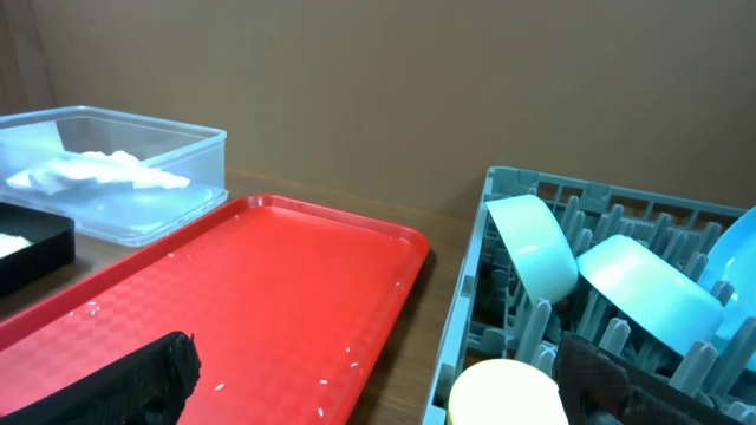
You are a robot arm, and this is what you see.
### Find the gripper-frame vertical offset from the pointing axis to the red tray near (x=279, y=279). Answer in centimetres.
down 17.8 cm

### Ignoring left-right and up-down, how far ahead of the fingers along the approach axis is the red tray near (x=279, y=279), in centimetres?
29.0 cm

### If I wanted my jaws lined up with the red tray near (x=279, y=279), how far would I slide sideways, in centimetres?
left 10.9 cm

